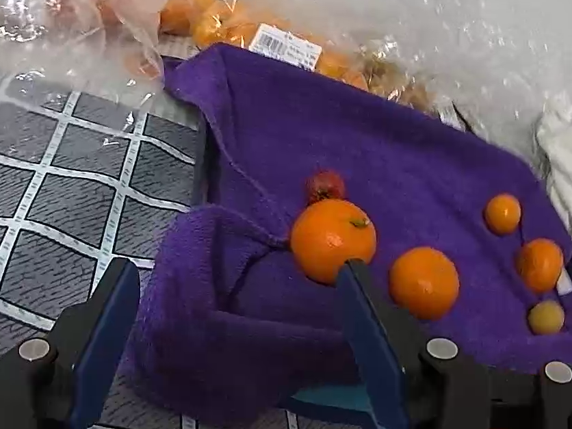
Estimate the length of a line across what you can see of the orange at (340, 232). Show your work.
Real size ≈ 4.0 cm
Endpoints: (294, 260), (367, 217)
Size in the image = √((367 − 294)² + (260 − 217)²) = 85 px
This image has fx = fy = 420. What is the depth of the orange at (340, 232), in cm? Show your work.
Distance from the camera = focal length × real size / size in the image = 420 × 4.0 / 85 = 19.8 cm
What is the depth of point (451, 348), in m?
0.07
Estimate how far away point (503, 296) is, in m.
0.24
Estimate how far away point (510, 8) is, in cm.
42.7
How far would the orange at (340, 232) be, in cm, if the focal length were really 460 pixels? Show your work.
Distance from the camera = focal length × real size / size in the image = 460 × 4.0 / 85 = 21.6 cm
